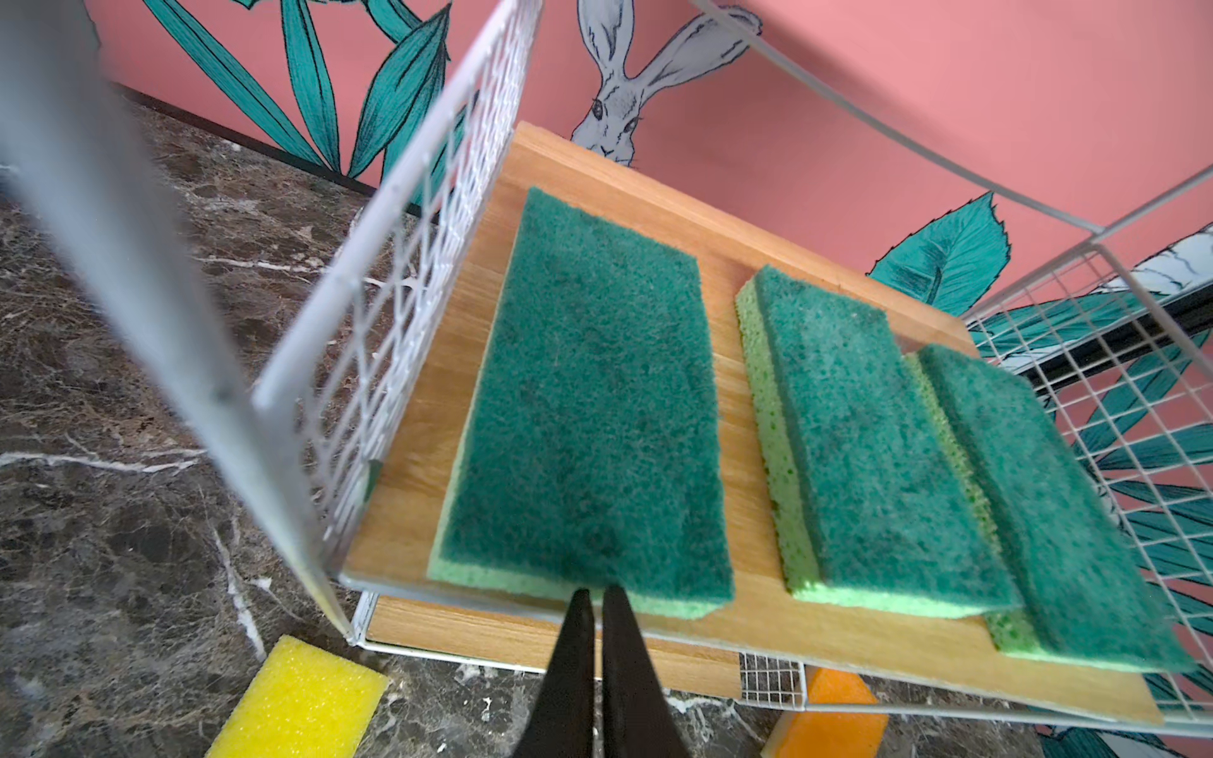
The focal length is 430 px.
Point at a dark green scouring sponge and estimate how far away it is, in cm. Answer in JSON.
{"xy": [583, 493], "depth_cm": 10.2}
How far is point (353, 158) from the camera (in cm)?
46.8
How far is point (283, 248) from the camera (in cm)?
39.3
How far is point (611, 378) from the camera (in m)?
0.123
